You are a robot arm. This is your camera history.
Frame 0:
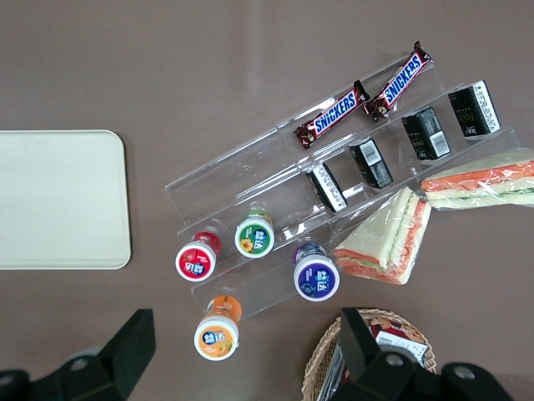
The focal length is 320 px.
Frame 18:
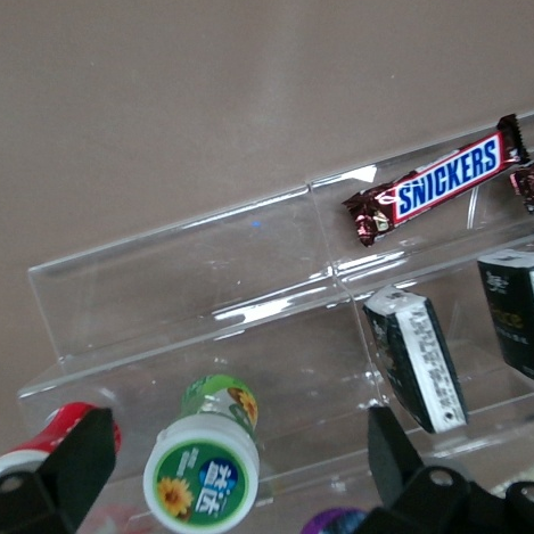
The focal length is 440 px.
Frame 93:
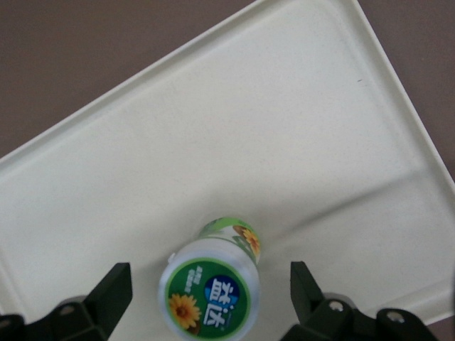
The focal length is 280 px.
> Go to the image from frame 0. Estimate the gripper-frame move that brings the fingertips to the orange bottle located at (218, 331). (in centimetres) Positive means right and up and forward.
(-5.7, -14.1, 22.9)
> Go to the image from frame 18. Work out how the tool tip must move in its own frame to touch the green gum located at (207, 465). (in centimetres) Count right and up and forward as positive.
(-2.2, -5.0, 4.5)
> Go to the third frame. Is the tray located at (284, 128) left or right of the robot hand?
right
